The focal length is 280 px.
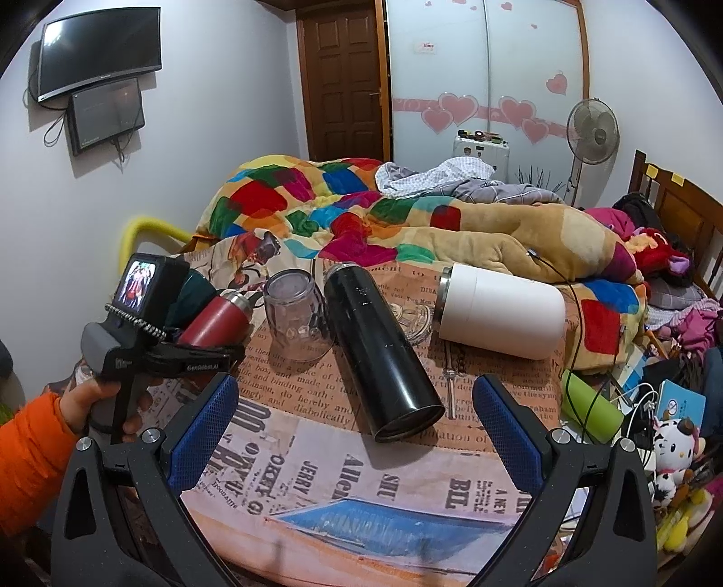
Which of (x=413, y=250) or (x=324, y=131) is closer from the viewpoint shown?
(x=413, y=250)

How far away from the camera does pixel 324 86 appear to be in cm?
212.5

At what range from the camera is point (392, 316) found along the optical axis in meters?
0.271

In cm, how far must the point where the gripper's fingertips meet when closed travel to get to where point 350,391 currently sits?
15.4

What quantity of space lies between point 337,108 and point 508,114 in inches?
62.60

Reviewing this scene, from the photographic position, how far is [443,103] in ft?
5.048

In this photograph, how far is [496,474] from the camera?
0.610 ft

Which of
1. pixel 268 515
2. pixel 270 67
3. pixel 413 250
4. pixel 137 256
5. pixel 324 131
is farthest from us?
pixel 324 131

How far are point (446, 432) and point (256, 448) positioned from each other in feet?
0.585

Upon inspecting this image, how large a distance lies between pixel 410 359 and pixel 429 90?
6.708 feet

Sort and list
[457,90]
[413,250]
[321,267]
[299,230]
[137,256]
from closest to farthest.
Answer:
[137,256]
[321,267]
[413,250]
[299,230]
[457,90]

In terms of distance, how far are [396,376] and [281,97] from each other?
2.757 m

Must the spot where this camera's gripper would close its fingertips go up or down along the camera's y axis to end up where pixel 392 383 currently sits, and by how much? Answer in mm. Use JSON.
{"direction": "down", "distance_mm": 30}

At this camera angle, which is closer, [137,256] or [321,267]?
[137,256]

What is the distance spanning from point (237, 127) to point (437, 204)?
1.740 metres

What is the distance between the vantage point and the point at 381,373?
21.9 centimetres

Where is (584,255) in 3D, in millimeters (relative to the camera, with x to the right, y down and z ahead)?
(509, -96, 453)

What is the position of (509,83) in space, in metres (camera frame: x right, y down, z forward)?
(1.081, -1.488, 1.267)

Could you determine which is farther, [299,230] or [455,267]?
[299,230]

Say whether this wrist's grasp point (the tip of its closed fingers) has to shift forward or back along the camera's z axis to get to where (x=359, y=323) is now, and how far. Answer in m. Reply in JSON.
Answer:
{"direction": "forward", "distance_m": 0.134}

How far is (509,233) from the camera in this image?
0.574m

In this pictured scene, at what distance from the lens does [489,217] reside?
0.604 m

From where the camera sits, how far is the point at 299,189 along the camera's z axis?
2.744 feet

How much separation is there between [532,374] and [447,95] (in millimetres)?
2008

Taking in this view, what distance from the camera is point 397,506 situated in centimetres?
18.1

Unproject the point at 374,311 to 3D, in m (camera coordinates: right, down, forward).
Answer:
(0.021, 0.012, 0.270)

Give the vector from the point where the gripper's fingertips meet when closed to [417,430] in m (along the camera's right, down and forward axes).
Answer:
(0.057, 0.081, 0.096)
